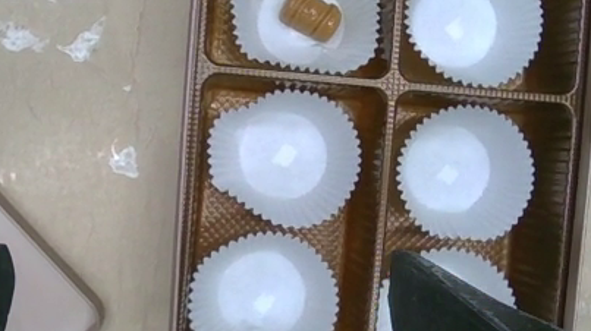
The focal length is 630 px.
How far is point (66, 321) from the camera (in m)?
0.357
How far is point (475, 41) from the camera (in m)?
0.346
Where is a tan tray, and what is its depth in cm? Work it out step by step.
Pixel: (396, 90)
Edge pixels: (188, 85), (589, 112)
Size in pixels = √((589 - 188)² + (112 - 85)²) = 402 px
Real size ≈ 20.1 cm
Depth = focal length × real size / size in pixels = 630 × 20.1 / 402 = 31.5 cm
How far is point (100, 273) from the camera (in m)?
0.358
